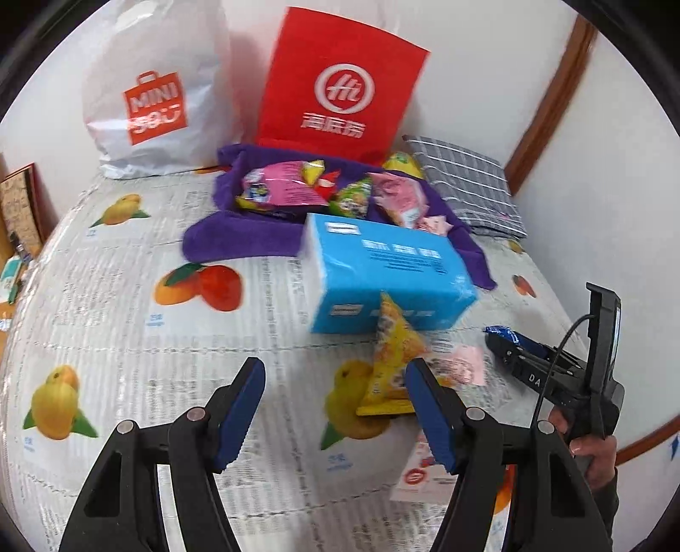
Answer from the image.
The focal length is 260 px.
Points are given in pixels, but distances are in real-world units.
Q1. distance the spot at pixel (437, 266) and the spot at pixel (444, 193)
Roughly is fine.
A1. 10 inches

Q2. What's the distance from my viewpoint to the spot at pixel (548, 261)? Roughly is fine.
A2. 21 inches

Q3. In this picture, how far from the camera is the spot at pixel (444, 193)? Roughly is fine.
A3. 16 inches

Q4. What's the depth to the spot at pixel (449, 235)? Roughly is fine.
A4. 14 inches

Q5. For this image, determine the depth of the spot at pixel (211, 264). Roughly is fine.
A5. 9 inches

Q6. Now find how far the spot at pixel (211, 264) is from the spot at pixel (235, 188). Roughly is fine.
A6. 4 inches

